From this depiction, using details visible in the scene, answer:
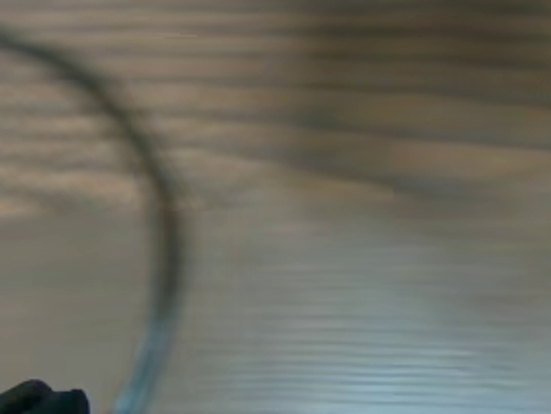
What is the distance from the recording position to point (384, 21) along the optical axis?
9.30 inches

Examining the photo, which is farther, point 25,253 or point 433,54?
point 25,253

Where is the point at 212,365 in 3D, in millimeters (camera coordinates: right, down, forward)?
(-21, 56, 245)

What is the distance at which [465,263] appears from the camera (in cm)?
22.3

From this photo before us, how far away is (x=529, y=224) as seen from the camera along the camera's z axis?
218 mm

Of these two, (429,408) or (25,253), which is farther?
(25,253)

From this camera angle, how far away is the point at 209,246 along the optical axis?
24.8 cm

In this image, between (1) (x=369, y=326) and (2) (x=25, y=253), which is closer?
(1) (x=369, y=326)

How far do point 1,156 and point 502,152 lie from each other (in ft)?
0.61

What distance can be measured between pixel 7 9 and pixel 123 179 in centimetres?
8.3

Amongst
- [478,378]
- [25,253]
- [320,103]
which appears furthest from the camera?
[25,253]

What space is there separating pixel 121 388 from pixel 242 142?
0.322 ft

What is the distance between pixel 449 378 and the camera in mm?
223

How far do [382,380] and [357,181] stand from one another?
0.228 ft

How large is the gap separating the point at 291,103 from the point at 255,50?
0.081 ft

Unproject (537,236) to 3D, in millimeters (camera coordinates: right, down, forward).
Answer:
(90, 10, 217)

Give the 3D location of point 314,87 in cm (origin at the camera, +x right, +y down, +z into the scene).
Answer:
(1.5, -4.3, 24.2)

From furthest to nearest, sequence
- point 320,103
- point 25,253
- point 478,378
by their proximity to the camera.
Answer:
point 25,253 > point 320,103 > point 478,378

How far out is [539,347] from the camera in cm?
21.5

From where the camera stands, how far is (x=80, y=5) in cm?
26.8

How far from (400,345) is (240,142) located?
0.303 feet

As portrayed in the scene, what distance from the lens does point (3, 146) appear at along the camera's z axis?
0.893 ft

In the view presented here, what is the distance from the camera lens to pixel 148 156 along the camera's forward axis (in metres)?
0.26
